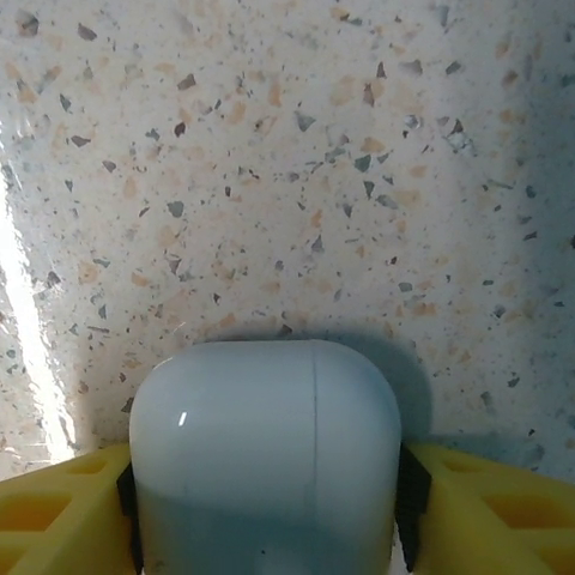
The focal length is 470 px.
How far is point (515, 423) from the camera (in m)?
0.090
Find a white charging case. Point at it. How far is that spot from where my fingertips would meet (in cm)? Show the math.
Where the fingertips would meet: pixel (272, 466), depth ≈ 9.3 cm
White charging case: pixel (265, 442), depth ≈ 7.0 cm
Forward = object depth - fingertip depth = 7.0 - 9.3 = -2.3 cm
Right of the fingertips ≈ -0.1 cm
Down from the fingertips ≈ -1.2 cm
Straight-line distance = sqrt(forward^2 + right^2 + down^2) = sqrt((-2.3)^2 + (-0.1)^2 + (-1.2)^2) = 2.6 cm
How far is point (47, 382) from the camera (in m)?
0.089
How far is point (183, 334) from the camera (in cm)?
8.6
